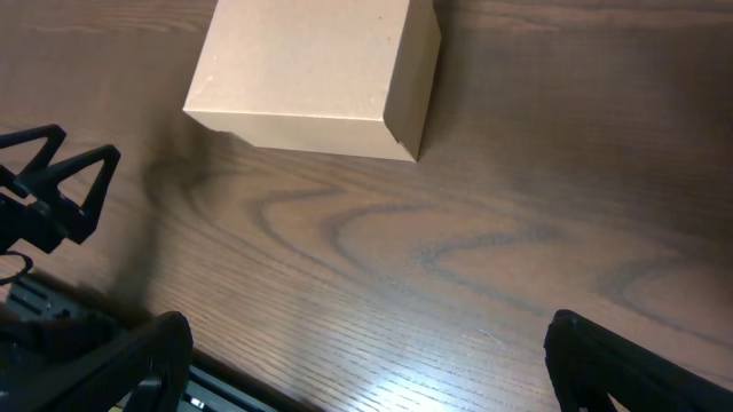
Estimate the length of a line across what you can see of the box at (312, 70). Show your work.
Physical size ~ 21.1 cm
Edge pixels: (199, 60), (431, 81)
Apparent size = sqrt((431 - 199)**2 + (81 - 60)**2) = 233 px
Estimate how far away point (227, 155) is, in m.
0.439
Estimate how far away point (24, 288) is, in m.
0.489
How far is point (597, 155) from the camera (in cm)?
29.4
